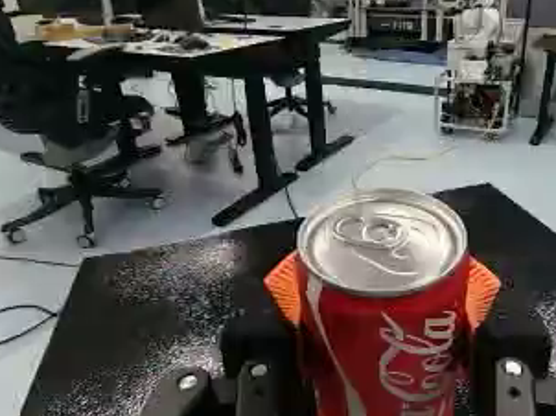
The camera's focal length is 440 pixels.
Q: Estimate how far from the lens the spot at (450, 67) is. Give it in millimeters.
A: 2771 mm.
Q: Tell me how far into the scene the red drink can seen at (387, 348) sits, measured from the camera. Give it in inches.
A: 4.9 in.
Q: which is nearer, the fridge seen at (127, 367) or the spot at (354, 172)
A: The fridge seen at (127, 367).
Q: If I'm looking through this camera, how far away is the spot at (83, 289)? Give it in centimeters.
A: 45.7 cm.
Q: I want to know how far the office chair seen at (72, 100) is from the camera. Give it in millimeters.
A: 1919 mm.
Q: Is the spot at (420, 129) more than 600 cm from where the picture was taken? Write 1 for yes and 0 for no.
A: 0
